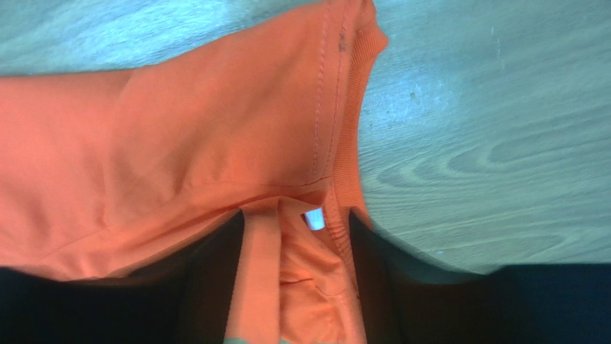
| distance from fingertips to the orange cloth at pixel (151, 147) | 90 millimetres. |
